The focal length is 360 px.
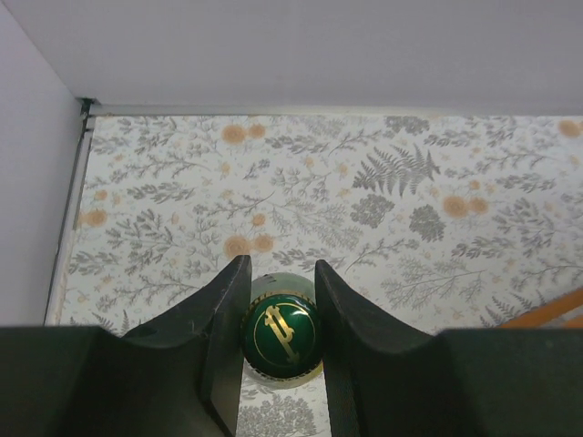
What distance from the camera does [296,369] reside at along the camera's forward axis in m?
0.106

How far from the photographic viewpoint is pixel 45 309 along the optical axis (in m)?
0.523

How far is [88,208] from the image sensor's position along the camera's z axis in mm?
552

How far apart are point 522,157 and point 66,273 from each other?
0.770 m

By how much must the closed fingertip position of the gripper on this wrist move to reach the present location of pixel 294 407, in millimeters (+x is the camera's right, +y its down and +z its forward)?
(15, 226, 317)

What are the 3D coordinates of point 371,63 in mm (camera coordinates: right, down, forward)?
(139, -255, 570)

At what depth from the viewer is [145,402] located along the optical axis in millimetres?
44

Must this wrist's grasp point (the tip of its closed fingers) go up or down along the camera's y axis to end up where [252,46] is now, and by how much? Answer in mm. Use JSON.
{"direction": "up", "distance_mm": 282}

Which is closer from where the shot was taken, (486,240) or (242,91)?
(486,240)

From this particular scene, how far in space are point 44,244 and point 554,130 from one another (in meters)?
0.887

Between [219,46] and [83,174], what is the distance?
305mm

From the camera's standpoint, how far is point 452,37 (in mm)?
527

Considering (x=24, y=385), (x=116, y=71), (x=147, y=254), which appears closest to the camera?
(x=24, y=385)

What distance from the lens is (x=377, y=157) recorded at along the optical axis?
23.97 inches

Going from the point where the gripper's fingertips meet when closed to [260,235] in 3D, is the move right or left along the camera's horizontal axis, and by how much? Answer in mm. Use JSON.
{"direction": "left", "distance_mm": 36}

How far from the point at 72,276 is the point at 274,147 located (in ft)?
1.205

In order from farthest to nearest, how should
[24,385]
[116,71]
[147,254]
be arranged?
[116,71] > [147,254] > [24,385]

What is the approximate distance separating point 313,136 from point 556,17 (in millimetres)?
380

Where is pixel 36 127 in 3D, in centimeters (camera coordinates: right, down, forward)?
(-36.4, -14.0, 52.0)

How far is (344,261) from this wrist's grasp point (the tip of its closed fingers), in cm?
40.4

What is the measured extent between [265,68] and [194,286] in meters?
0.360

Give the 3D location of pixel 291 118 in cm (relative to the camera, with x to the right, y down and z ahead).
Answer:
(1.2, -18.1, 62.9)

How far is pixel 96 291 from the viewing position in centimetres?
50.7

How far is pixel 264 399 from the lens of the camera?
468 mm

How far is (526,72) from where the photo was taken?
59.2 cm

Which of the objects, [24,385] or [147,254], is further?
[147,254]

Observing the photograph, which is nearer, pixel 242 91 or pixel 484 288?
pixel 484 288
